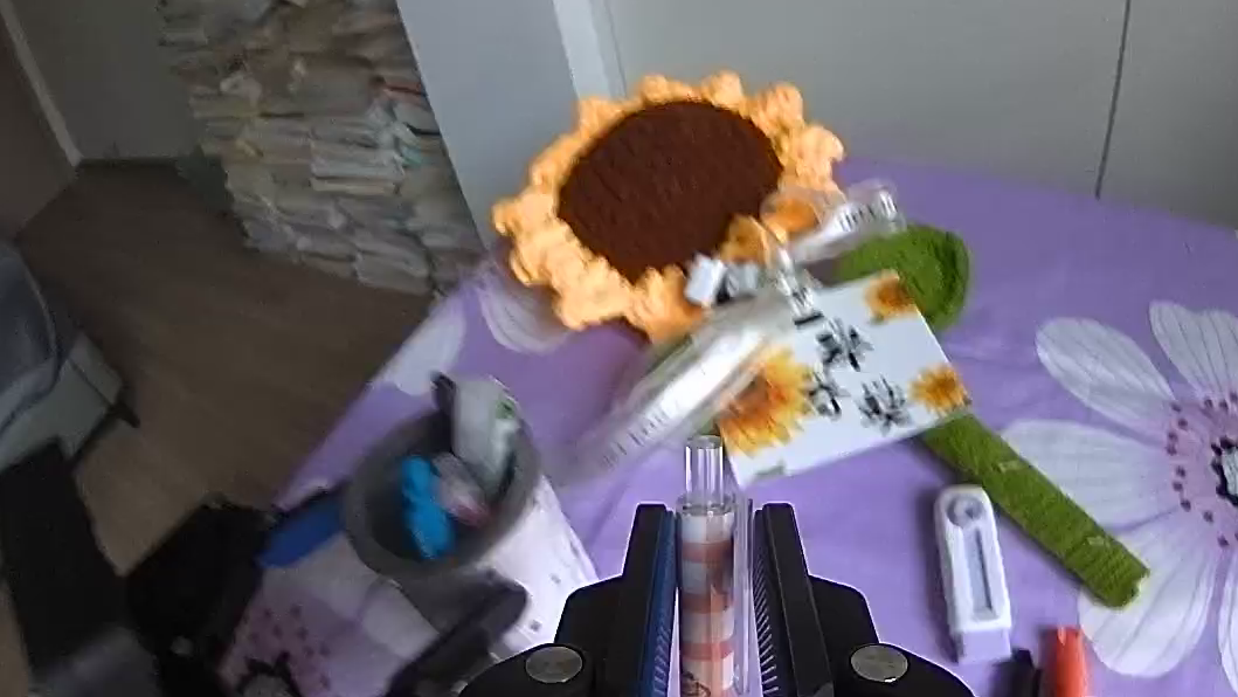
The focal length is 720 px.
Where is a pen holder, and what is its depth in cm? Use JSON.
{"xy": [521, 544], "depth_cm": 20.9}
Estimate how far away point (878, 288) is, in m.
0.34
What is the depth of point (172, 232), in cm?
169.4
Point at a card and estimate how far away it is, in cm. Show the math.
Pixel: (866, 375)
Edges: (716, 425), (932, 334)
Span in the image = sqrt((932 - 716)^2 + (425 - 334)^2) = 234 px
True span: about 10.8 cm
Distance = focal length * true span / span in the image = 720 * 10.8 / 234 = 33.2 cm
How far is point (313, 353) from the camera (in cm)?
121.3
